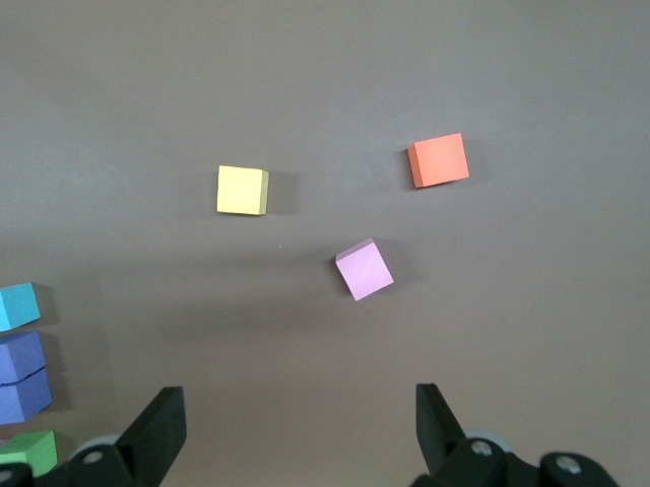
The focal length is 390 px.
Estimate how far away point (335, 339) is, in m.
0.612
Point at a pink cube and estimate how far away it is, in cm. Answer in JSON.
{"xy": [362, 266], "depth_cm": 53.7}
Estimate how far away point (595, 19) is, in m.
0.540
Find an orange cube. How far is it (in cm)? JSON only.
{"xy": [439, 161], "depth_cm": 51.4}
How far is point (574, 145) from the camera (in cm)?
56.1
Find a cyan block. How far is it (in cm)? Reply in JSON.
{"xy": [18, 306], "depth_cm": 59.4}
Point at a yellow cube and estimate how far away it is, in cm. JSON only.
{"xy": [242, 190], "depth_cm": 53.1}
